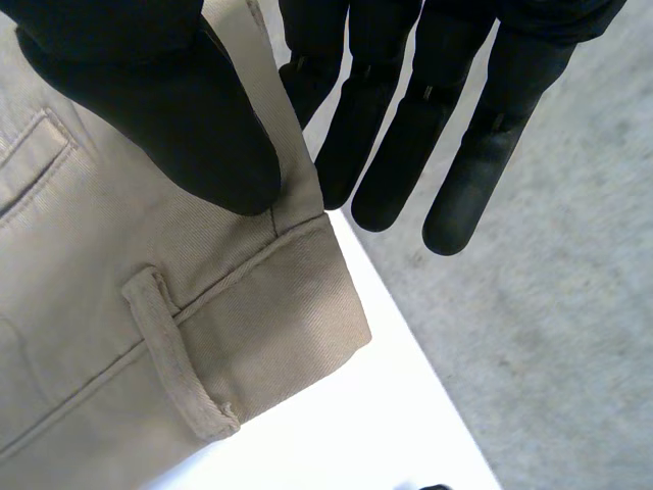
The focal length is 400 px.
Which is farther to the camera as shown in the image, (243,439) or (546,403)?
(546,403)

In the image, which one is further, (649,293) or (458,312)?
(458,312)

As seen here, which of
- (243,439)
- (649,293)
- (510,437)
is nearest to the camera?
(243,439)

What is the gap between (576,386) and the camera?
55.7 cm

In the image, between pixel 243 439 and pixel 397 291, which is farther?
pixel 397 291

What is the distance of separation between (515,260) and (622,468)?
1.000 feet

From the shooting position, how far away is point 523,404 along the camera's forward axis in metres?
0.595

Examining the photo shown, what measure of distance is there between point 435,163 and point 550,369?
1.139ft

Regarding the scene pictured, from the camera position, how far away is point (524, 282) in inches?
22.94

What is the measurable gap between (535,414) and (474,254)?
0.821 feet

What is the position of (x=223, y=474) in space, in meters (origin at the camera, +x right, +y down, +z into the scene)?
(-0.075, 0.177, 0.304)

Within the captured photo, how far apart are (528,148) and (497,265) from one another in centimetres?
17.4

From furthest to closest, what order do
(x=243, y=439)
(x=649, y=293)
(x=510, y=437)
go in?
1. (x=510, y=437)
2. (x=649, y=293)
3. (x=243, y=439)

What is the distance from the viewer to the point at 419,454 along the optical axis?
0.503 metres

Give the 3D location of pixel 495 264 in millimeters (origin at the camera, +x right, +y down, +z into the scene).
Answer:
(259, 35, 602)

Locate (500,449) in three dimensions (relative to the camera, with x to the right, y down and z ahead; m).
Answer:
(0.275, 0.322, 0.617)

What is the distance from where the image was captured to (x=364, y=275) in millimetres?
661

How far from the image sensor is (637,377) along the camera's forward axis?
52.1cm

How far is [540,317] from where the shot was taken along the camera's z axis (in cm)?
57.5

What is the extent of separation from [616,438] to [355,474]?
0.388 metres

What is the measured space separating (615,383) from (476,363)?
178mm

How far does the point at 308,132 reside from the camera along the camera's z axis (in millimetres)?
759

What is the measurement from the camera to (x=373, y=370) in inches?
20.77
